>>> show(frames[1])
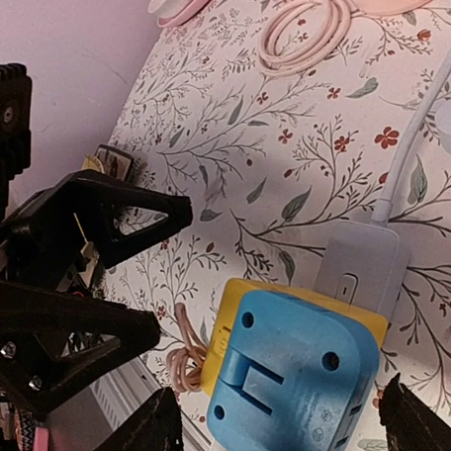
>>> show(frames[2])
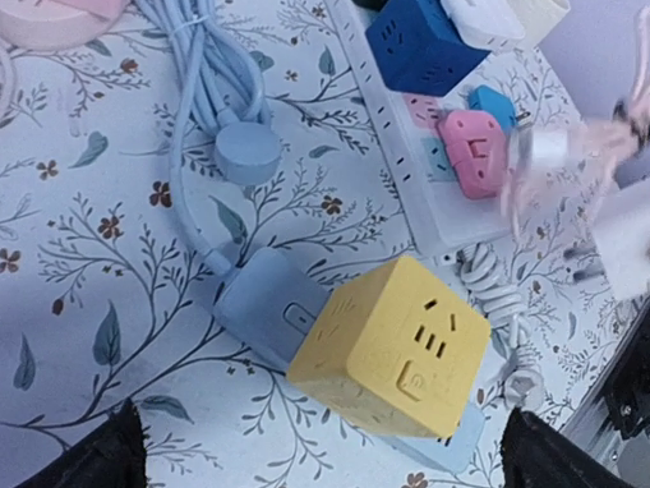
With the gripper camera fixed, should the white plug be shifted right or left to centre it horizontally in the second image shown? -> right
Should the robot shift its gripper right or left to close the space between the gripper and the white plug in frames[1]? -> right
